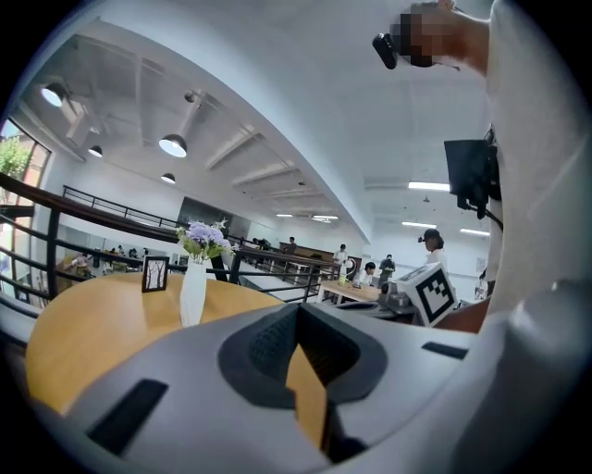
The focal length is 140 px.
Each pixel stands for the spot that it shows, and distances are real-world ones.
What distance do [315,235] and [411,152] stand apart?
4653mm

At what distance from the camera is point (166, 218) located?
3993 millimetres

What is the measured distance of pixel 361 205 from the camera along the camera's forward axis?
359.6 cm

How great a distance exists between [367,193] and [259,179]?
3770 millimetres

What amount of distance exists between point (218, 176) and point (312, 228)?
4.743 m

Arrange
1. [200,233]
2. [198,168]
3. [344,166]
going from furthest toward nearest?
1. [198,168]
2. [344,166]
3. [200,233]

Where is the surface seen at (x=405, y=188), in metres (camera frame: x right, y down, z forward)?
(2.986, -1.342, 3.141)

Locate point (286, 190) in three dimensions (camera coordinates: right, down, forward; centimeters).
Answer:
(-38.5, -184.2, 528.3)

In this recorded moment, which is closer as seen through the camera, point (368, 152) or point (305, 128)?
point (305, 128)

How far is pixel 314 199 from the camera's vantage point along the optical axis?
5251mm

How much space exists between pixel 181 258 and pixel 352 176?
6729mm

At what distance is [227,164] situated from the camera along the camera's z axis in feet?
14.630

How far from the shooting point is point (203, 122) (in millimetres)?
2568

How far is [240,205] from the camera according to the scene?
639.3cm

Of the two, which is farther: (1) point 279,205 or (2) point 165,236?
(1) point 279,205

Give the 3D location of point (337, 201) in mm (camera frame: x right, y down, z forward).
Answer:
(720, -636, 2365)

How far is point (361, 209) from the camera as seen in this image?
3.640 meters

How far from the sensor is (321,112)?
1.652 meters

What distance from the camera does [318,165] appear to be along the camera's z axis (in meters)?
1.702

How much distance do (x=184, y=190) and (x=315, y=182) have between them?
5221mm

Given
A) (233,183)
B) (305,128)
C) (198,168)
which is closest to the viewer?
(305,128)

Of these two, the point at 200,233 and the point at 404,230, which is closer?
the point at 200,233

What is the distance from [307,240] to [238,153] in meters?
4.376
